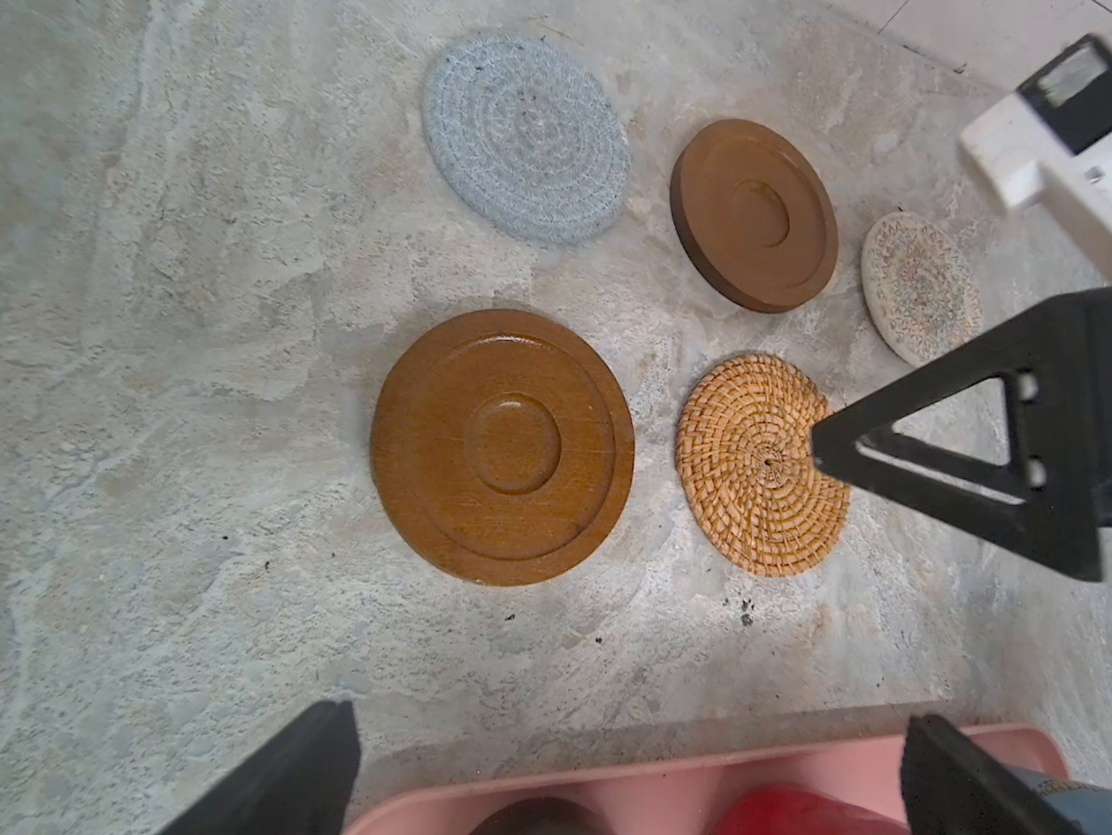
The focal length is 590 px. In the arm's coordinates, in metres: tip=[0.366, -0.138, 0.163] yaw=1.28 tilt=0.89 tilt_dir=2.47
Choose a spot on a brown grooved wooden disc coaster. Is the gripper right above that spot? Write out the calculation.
Brown grooved wooden disc coaster: at (502, 446)
Going straight down, the gripper lands at: (455, 664)
Error right in the image ≈ 0.011 m
Error up in the image ≈ 0.079 m
Image right, in the arm's axes = (cos(yaw), sin(yaw)) = (cos(1.28), sin(1.28)) = (0.287, 0.958)
Image up, in the arm's axes = (-sin(yaw), cos(yaw)) = (-0.958, 0.287)
Move = error right × image right + error up × image up = 0.011 × (0.287, 0.958) + 0.079 × (-0.958, 0.287) = (-0.073, 0.033) m
New position = tip + move = (0.366, -0.138) + (-0.073, 0.033) = (0.293, -0.105) m
Length of the move = √((-0.073)² + 0.033²) = 0.080 m
Lined up (within 0.02 m)? 0.080 ≥ 0.02, so no
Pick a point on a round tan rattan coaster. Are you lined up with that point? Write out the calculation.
Round tan rattan coaster: at (758, 460)
Going straight down, the gripper lands at: (455, 664)
Error right in the image ≈ 0.143 m
Error up in the image ≈ 0.086 m
Image right, in the arm's axes = (cos(yaw), sin(yaw)) = (cos(1.28), sin(1.28)) = (0.287, 0.958)
Image up, in the arm's axes = (-sin(yaw), cos(yaw)) = (-0.958, 0.287)
Move = error right × image right + error up × image up = 0.143 × (0.287, 0.958) + 0.086 × (-0.958, 0.287) = (-0.041, 0.162) m
New position = tip + move = (0.366, -0.138) + (-0.041, 0.162) = (0.325, 0.024) m
Length of the move = √((-0.041)² + 0.162²) = 0.167 m
Lined up (within 0.02 m)? 0.167 ≥ 0.02, so no
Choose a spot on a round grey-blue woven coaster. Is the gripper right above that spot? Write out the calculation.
Round grey-blue woven coaster: at (525, 138)
Going straight down, the gripper lands at: (455, 664)
Error right in the image ≈ 0.012 m
Error up in the image ≈ 0.223 m
Image right, in the arm's axes = (cos(yaw), sin(yaw)) = (cos(1.28), sin(1.28)) = (0.287, 0.958)
Image up, in the arm's axes = (-sin(yaw), cos(yaw)) = (-0.958, 0.287)
Move = error right × image right + error up × image up = 0.012 × (0.287, 0.958) + 0.223 × (-0.958, 0.287) = (-0.210, 0.075) m
New position = tip + move = (0.366, -0.138) + (-0.210, 0.075) = (0.156, -0.063) m
Length of the move = √((-0.210)² + 0.075²) = 0.223 m
Lined up (within 0.02 m)? 0.223 ≥ 0.02, so no
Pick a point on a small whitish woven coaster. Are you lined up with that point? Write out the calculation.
Small whitish woven coaster: at (917, 291)
Going straight down, the gripper lands at: (455, 664)
Error right in the image ≈ 0.274 m
Error up in the image ≈ 0.199 m
Image right, in the arm's axes = (cos(yaw), sin(yaw)) = (cos(1.28), sin(1.28)) = (0.287, 0.958)
Image up, in the arm's axes = (-sin(yaw), cos(yaw)) = (-0.958, 0.287)
Move = error right × image right + error up × image up = 0.274 × (0.287, 0.958) + 0.199 × (-0.958, 0.287) = (-0.112, 0.320) m
New position = tip + move = (0.366, -0.138) + (-0.112, 0.320) = (0.254, 0.182) m
Length of the move = √((-0.112)² + 0.320²) = 0.339 m
Lined up (within 0.02 m)? 0.339 ≥ 0.02, so no
